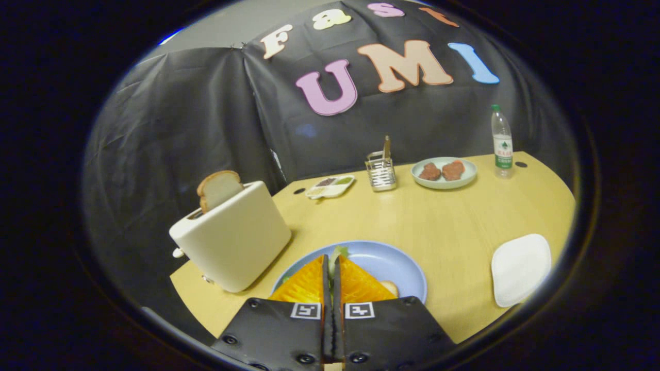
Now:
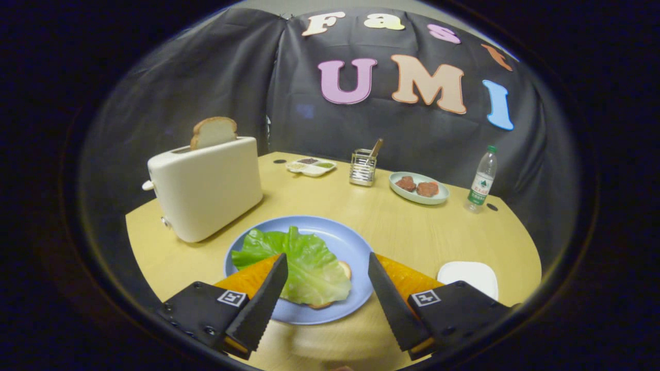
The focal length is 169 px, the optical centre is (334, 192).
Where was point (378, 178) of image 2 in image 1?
[400, 176]
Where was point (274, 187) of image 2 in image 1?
[300, 220]
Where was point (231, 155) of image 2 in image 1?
[243, 204]
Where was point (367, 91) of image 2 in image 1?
[354, 92]
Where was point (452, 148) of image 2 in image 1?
[459, 120]
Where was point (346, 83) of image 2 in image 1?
[331, 92]
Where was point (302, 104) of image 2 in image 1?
[299, 126]
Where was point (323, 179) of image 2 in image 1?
[346, 196]
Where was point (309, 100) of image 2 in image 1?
[304, 120]
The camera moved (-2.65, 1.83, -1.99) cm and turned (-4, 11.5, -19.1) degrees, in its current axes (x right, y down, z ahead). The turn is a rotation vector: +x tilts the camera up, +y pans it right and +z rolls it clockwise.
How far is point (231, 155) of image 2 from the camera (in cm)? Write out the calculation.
In image 1: (243, 204)
Lens distortion: too large to triangulate
Estimated depth ≈ 25.8 cm
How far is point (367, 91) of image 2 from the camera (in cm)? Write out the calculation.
In image 1: (354, 92)
Lens distortion: too large to triangulate
Estimated depth ≈ 67.8 cm
